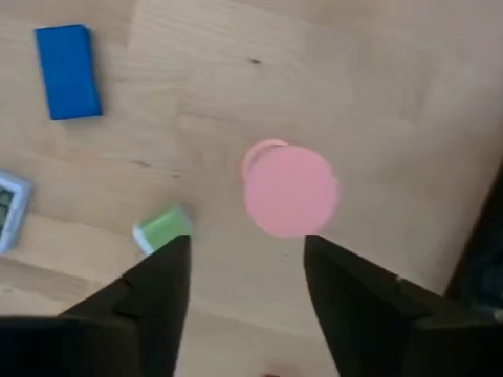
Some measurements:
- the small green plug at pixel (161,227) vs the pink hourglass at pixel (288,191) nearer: the pink hourglass
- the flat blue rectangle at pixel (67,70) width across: 33 mm
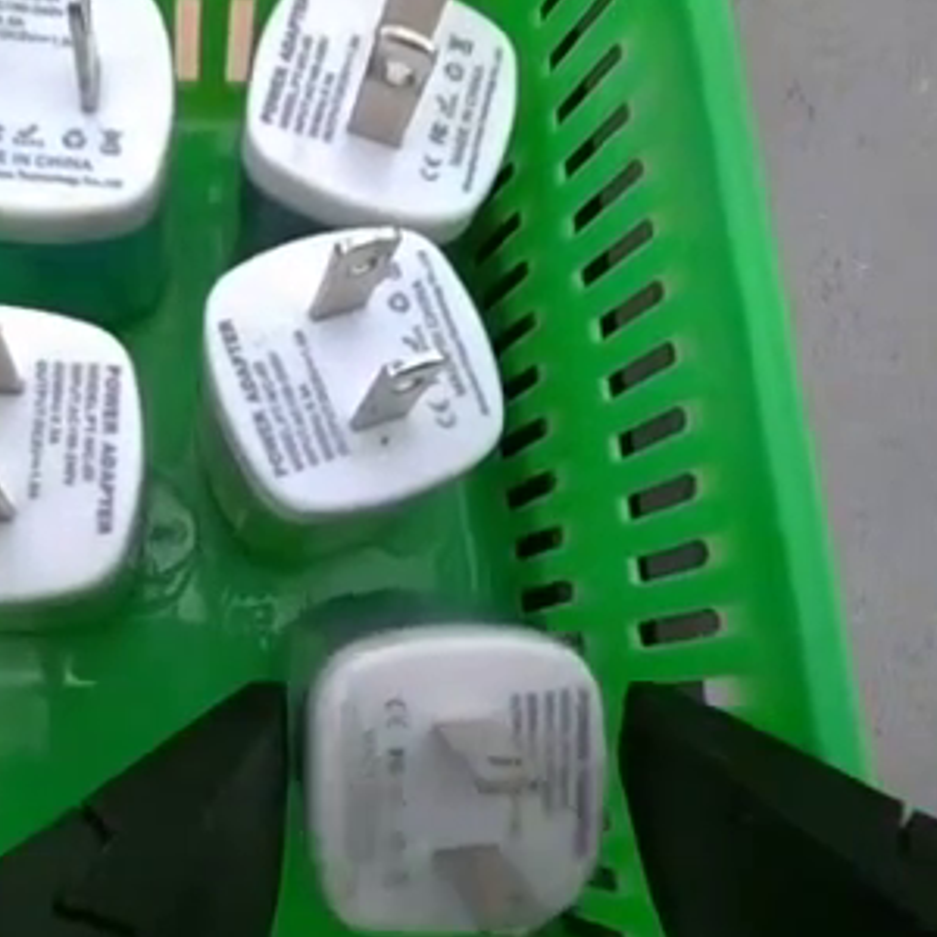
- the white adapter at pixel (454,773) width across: 28 mm
